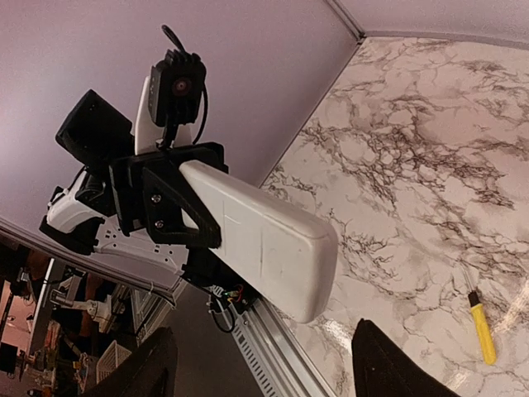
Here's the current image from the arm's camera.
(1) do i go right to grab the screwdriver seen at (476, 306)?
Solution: Yes
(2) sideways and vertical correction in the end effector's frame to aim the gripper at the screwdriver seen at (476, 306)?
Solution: Move the gripper 274 millimetres to the right and 157 millimetres down.
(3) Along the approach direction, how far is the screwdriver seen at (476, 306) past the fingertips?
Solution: 117 millimetres from the fingertips.
